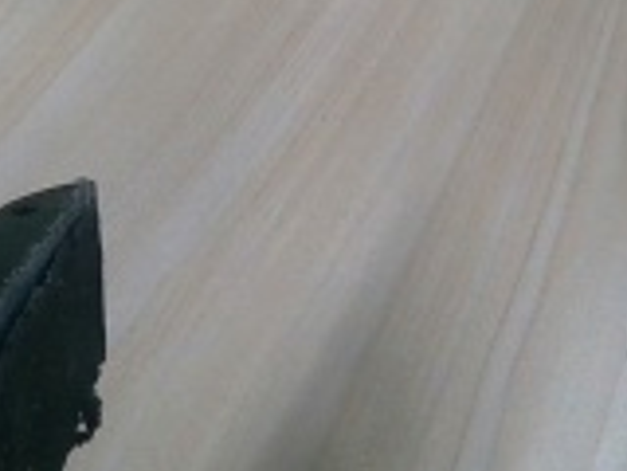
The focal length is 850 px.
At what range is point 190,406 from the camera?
5.93 inches

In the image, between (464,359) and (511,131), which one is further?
(511,131)

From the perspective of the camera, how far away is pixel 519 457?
0.155 m

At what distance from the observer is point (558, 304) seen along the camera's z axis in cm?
17.0

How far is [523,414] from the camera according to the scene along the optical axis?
0.520 feet

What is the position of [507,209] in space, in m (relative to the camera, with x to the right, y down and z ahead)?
(0.040, -0.005, 0.178)

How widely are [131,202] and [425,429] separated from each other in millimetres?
70

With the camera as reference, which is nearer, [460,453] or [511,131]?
[460,453]

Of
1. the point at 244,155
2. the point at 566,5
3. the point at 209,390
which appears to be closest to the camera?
the point at 209,390

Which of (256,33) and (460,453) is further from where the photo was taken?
(256,33)

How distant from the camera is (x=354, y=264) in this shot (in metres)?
0.167

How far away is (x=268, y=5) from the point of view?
7.62 inches

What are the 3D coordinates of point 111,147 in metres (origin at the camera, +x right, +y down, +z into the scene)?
(-0.041, -0.018, 0.171)

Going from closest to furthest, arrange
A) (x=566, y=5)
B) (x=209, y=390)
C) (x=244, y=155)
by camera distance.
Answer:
(x=209, y=390) → (x=244, y=155) → (x=566, y=5)

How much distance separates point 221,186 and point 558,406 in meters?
0.077

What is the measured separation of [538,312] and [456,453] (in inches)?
1.32

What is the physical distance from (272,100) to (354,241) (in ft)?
0.121

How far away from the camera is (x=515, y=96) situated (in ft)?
0.630

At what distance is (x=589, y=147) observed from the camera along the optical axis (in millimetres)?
189

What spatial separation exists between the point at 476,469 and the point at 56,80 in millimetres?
113

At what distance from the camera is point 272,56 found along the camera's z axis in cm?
18.7

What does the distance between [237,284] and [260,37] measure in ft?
0.197

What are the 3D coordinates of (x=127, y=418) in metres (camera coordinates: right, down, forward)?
(-0.032, 0.031, 0.148)
